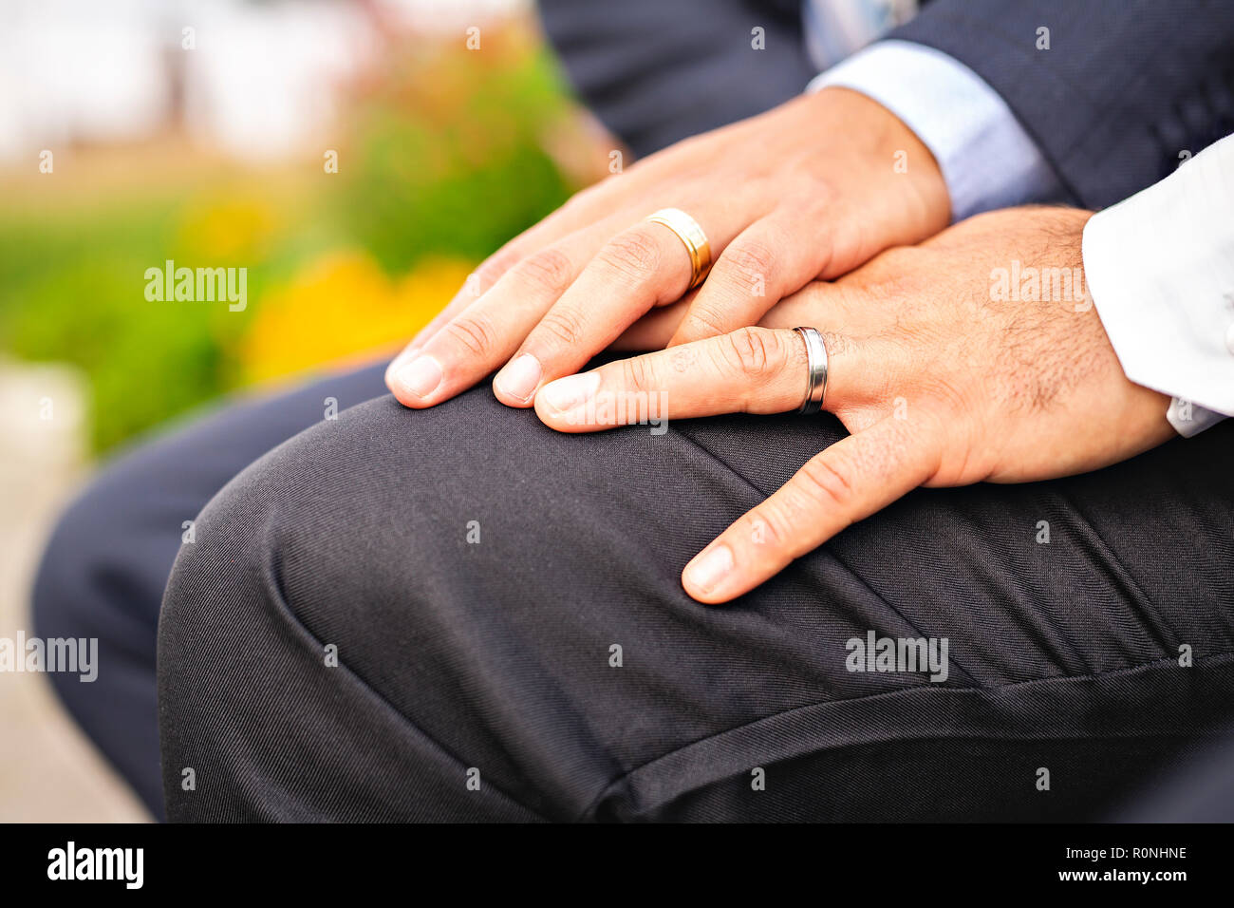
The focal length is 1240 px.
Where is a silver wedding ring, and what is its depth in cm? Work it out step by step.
Position in the image: (813, 369)
Edge pixels: (813, 328), (814, 411)
Apparent span = sqrt((814 - 813)**2 + (411 - 328)**2) = 83 px
Real span ~ 2.2 cm
Depth = focal length * real span / apparent span = 1240 * 2.2 / 83 = 32.9 cm
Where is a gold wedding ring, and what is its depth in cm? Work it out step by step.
Position in the image: (689, 238)
Edge pixels: (667, 208), (706, 275)
Apparent span = sqrt((706 - 667)**2 + (275 - 208)**2) = 78 px
Real span ~ 2.3 cm
Depth = focal length * real span / apparent span = 1240 * 2.3 / 78 = 36.6 cm
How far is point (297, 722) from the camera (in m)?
0.301
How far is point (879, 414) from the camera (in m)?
0.328
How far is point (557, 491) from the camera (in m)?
0.310
